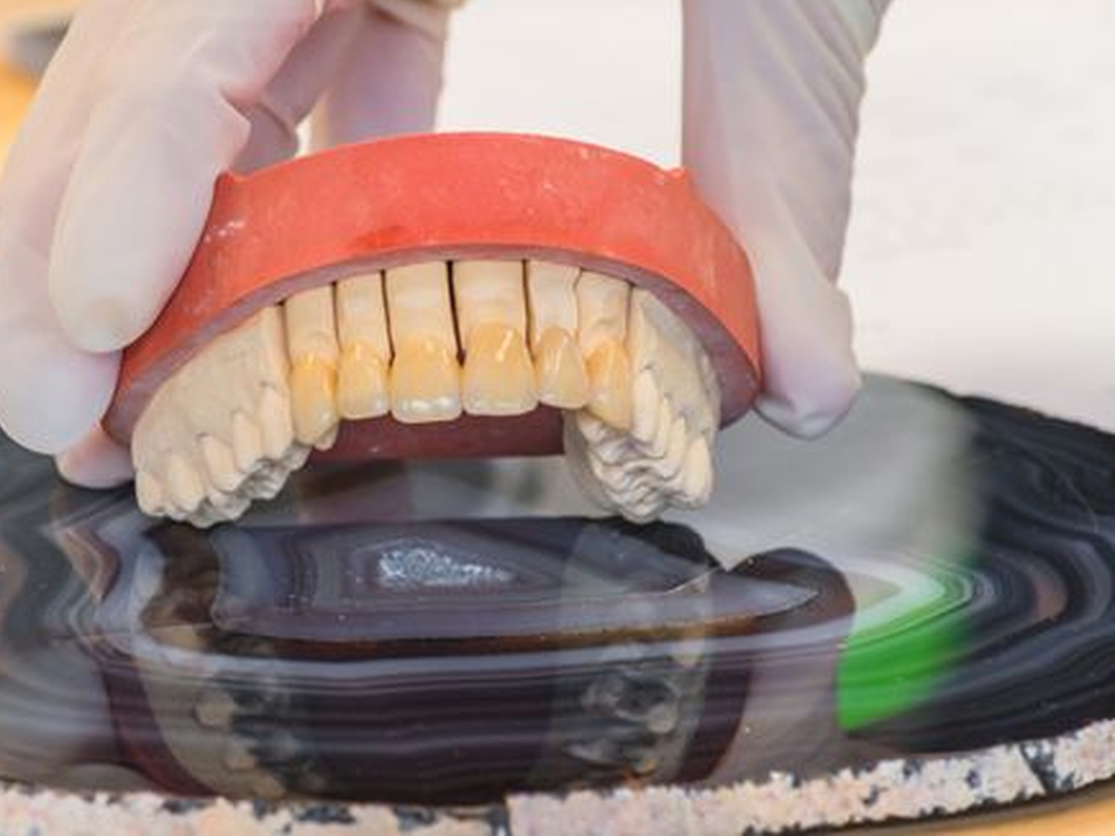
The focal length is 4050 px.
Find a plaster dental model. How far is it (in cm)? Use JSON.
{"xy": [447, 326], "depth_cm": 43.7}
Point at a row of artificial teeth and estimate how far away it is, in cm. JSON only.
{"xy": [426, 378], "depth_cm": 43.3}
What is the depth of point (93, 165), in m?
0.438
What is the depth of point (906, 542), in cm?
46.0
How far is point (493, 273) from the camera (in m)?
0.439
